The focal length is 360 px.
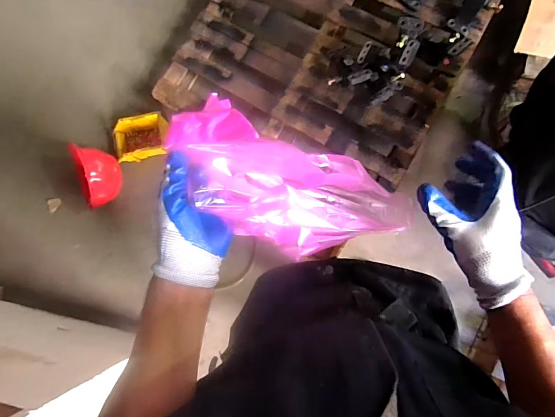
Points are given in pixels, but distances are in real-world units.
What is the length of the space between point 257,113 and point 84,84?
94.2 cm

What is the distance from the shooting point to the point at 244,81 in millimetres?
1424

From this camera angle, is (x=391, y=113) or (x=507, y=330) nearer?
(x=507, y=330)

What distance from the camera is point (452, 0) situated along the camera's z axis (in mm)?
1294

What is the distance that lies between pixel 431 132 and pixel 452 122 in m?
0.081

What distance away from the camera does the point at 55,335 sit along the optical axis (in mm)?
1305

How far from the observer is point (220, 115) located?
4.211 feet

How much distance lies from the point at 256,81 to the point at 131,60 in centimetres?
75.7

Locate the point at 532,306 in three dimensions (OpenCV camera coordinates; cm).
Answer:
(25.5, 9.7, 36.0)

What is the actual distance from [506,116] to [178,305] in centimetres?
142.4

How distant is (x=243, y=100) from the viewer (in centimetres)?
143.6

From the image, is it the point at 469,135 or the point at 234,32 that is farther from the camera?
the point at 234,32

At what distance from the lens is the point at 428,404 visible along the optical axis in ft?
0.896

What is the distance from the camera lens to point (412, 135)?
1.254 metres

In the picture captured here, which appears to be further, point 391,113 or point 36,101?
point 36,101

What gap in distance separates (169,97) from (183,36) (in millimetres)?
351

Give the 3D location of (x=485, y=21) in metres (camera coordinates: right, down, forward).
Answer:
(0.744, -0.669, 1.292)

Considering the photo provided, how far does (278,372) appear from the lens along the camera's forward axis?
12.00 inches

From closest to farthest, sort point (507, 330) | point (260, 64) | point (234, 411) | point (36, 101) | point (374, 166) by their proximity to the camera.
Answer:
point (234, 411), point (507, 330), point (374, 166), point (260, 64), point (36, 101)

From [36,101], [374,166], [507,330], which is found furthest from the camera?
[36,101]

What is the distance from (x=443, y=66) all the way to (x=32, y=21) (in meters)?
1.951

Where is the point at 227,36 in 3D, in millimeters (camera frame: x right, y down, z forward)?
(-198, -688, 1443)

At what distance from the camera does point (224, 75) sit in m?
1.415
